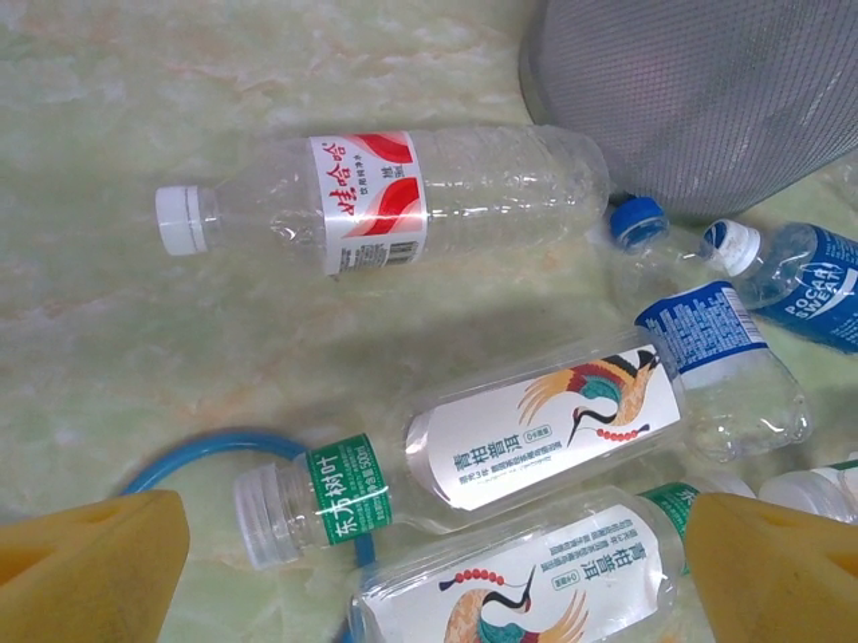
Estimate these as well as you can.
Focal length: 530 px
Operator: If a perception system reported the blue-label bottle at (709, 342)'s side relative to the gripper in the camera view with left and right swapped by a bug, which side would it report, right or left?
Robot: left
Operator: If the camera image were flipped horizontally, on which side of the blue-label bottle at (709, 342) would the red-label bottle at (368, 201) appear, right or left?
Robot: right
Operator: Picture a shutter sliding up over the image from the bottom. Which gets covered first: the red-label bottle at (368, 201) or the blue-label bottle at (709, 342)?
Robot: the blue-label bottle
Operator: Suppose a camera move to centre the bin at (709, 94) is too small. Which side of centre will the bin at (709, 94) still be on, right or left?
Robot: right
